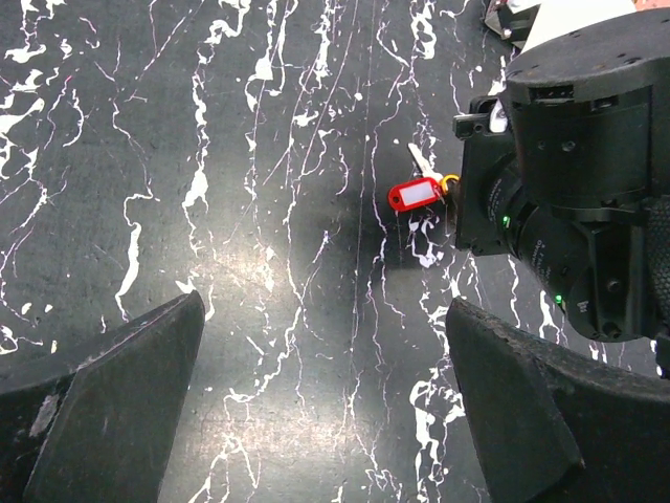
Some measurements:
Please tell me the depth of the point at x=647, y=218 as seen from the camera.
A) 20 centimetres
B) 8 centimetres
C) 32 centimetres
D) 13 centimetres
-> D
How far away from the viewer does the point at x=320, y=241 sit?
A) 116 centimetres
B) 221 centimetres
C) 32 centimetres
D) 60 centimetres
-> C
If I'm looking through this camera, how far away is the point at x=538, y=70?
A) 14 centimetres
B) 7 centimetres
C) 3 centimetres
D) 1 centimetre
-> A
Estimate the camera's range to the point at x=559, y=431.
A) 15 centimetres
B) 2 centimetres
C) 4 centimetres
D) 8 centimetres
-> D
